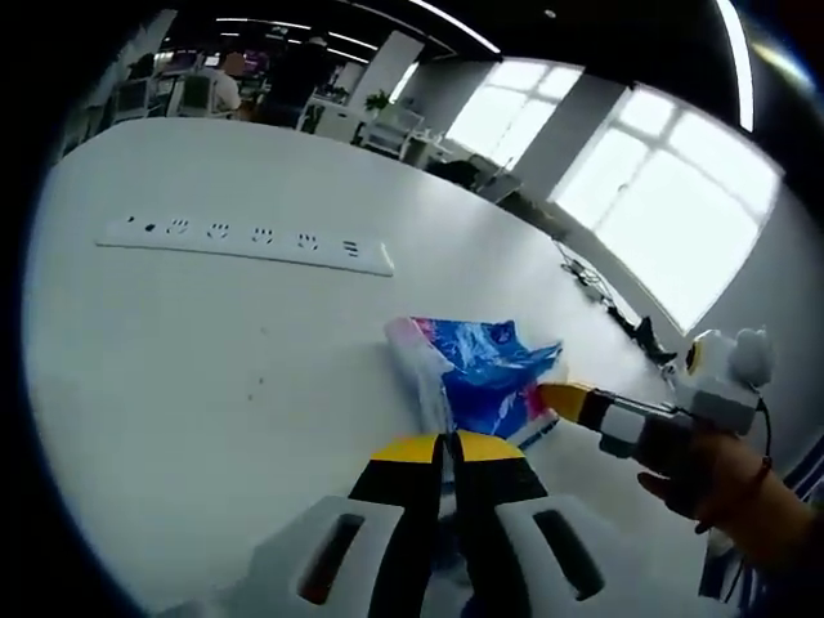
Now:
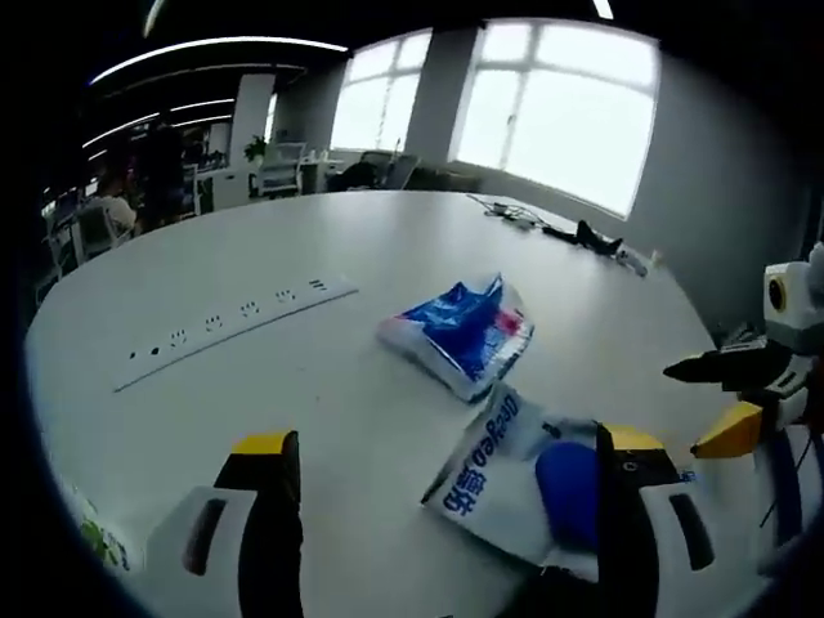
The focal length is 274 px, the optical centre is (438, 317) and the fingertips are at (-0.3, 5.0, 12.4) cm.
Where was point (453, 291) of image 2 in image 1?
[499, 327]
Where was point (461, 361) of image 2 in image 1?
[459, 423]
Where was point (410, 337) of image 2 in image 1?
[423, 366]
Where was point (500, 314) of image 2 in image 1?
[532, 385]
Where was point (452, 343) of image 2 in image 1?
[464, 398]
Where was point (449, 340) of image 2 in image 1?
[463, 394]
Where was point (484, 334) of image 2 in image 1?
[503, 401]
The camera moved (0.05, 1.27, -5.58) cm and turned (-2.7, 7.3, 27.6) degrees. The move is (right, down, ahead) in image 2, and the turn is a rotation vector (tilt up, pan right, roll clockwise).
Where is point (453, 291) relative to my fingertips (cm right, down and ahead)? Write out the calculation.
Match in image 1: (499, 327)
Lens distortion: small
Without the rotation = (499, 327) rotated by (2.7, -7.3, -27.6) degrees = (459, 294)
Disparity in x = 459 - 453 = 6 px, too small to triangulate
Depth by eye ≈ 29.8 cm
Right of the camera = (x - centre x) * depth / focal length = (453 - 438) * 29.8 / 274 = 1.6 cm
Down from the camera = (y - centre y) * depth / focal length = (291 - 317) * 29.8 / 274 = -2.8 cm
Offset = (right, down, depth) - fingertips = (1.6, -2.8, 29.8) - (-0.3, 5.0, 12.4) = (1.9, -7.8, 17.4) cm
Between the fingers? no
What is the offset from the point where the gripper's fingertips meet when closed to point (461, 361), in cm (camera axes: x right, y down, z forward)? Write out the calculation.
Match in image 1: (459, 423)
Lens distortion: too large to triangulate
Depth by eye ≈ 20.7 cm
Right of the camera = (x - centre x) * depth / focal length = (461 - 438) * 20.7 / 274 = 1.7 cm
Down from the camera = (y - centre y) * depth / focal length = (361 - 317) * 20.7 / 274 = 3.3 cm
Offset = (right, down, depth) - fingertips = (1.7, 3.3, 20.7) - (-0.3, 5.0, 12.4) = (2.0, -1.7, 8.3) cm
Between the fingers? no
